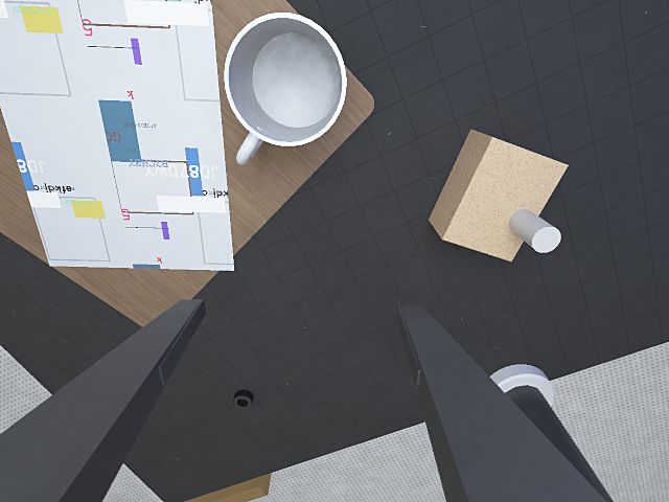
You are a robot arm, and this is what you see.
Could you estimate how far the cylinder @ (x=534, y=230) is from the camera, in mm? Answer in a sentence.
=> Measured from the camera, the cylinder @ (x=534, y=230) is 316 mm away.
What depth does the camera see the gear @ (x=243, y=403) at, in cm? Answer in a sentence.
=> In this image, the depth of the gear @ (x=243, y=403) is roughly 51.9 cm.
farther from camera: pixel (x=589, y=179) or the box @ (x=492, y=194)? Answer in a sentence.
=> Of pixel (x=589, y=179) and the box @ (x=492, y=194), the more distant from the viewpoint is pixel (x=589, y=179).
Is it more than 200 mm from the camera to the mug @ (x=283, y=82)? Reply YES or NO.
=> YES
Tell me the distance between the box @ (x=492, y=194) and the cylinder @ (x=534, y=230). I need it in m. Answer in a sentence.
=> The actual distance between the box @ (x=492, y=194) and the cylinder @ (x=534, y=230) is close to 0.051 m.
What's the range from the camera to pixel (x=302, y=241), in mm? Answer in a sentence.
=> Seen from the camera, pixel (x=302, y=241) lies at a depth of 425 mm.
